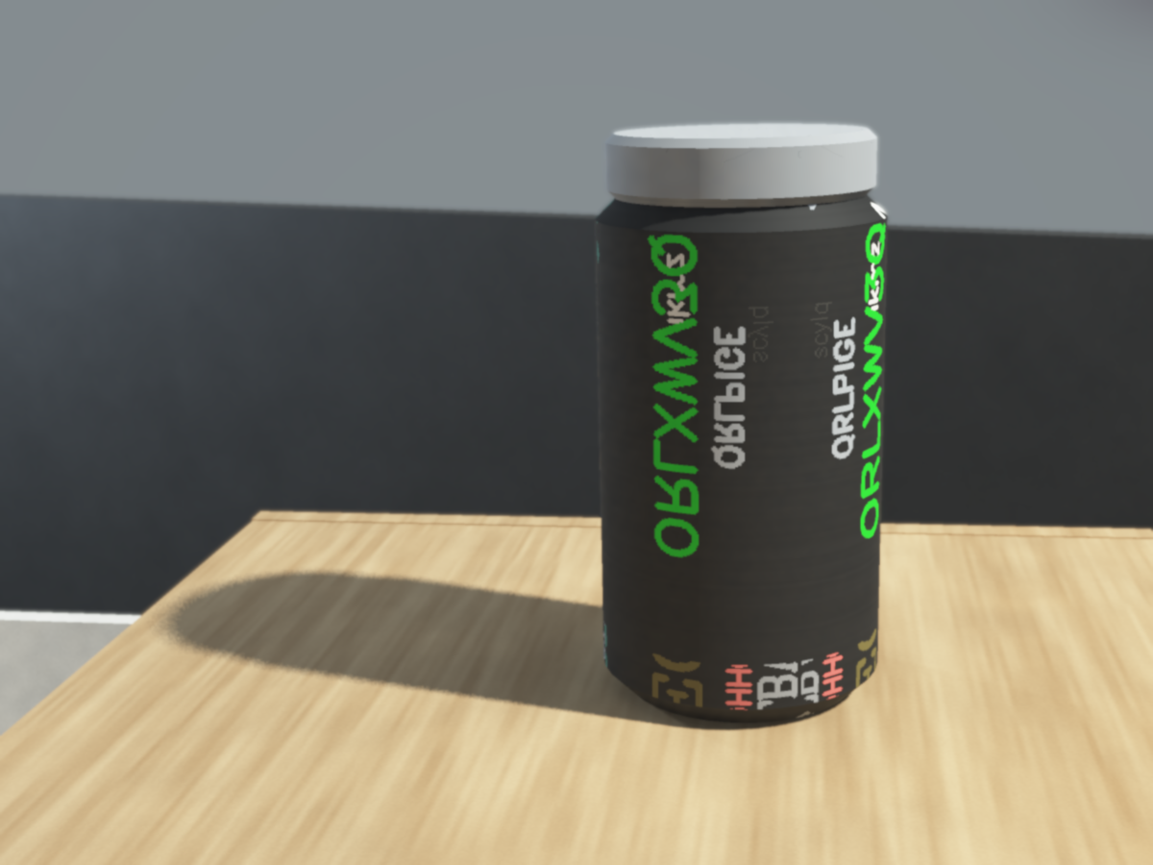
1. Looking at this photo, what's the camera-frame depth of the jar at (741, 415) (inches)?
14.1
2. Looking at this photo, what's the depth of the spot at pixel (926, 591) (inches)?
18.5
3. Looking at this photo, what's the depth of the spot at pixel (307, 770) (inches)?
14.3
